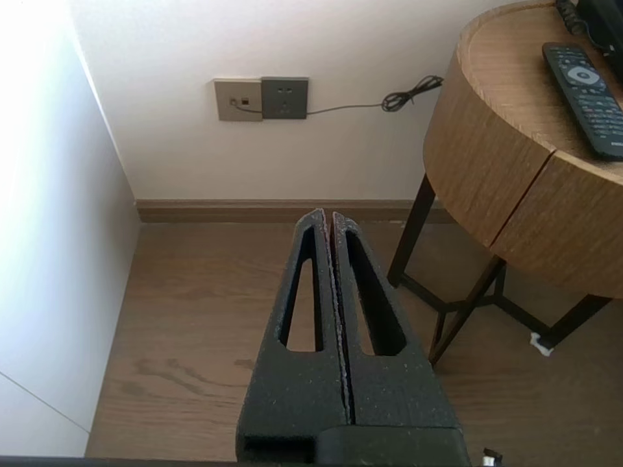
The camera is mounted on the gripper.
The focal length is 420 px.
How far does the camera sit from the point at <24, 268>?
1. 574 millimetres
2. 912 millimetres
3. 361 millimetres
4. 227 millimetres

1.

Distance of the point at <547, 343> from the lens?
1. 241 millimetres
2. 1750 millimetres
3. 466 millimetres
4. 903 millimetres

4.

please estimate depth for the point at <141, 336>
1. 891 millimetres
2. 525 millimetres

1.

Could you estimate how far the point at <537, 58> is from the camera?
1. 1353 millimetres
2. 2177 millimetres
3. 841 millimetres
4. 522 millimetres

4.

